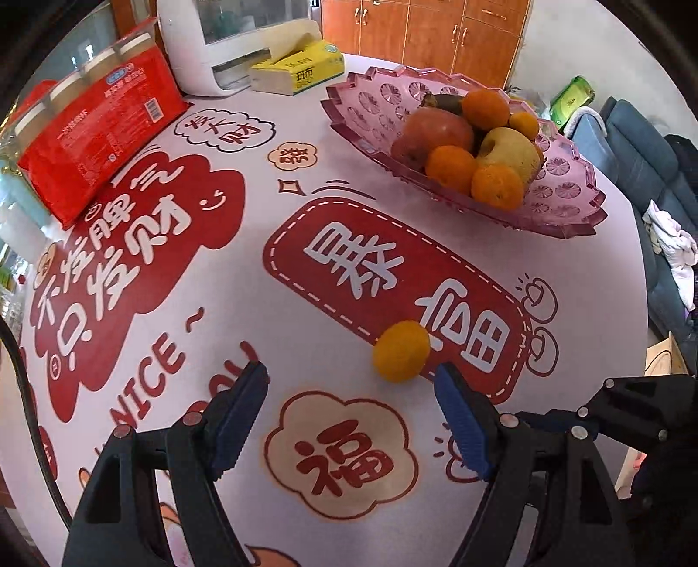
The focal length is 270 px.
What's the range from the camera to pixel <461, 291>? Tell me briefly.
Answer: The z-distance from the camera to pixel <461, 291> is 7.1 inches.
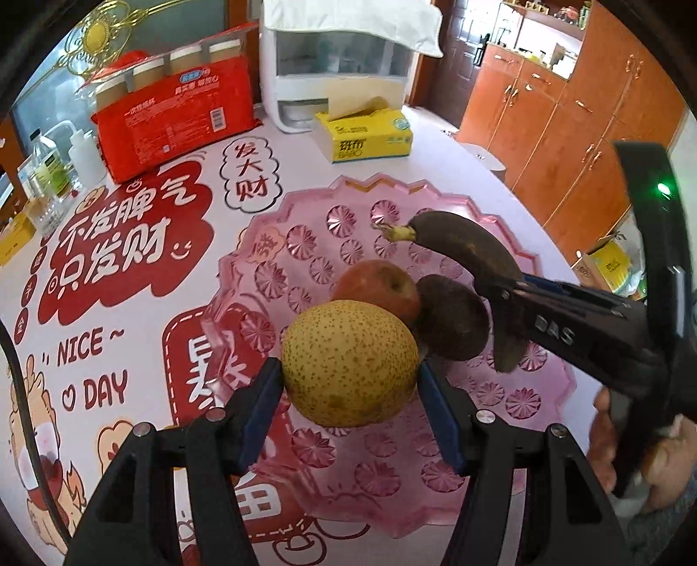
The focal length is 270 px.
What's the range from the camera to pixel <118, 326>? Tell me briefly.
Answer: The z-distance from the camera to pixel <118, 326> is 7.9 inches.
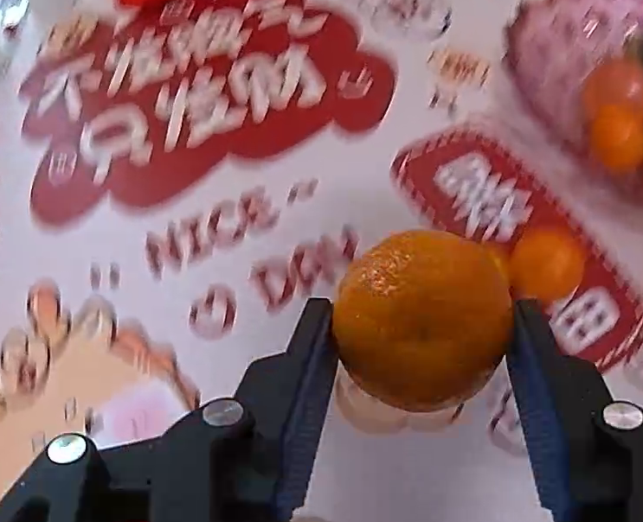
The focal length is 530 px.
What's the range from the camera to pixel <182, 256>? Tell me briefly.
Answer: The z-distance from the camera to pixel <182, 256> is 13.6 inches.
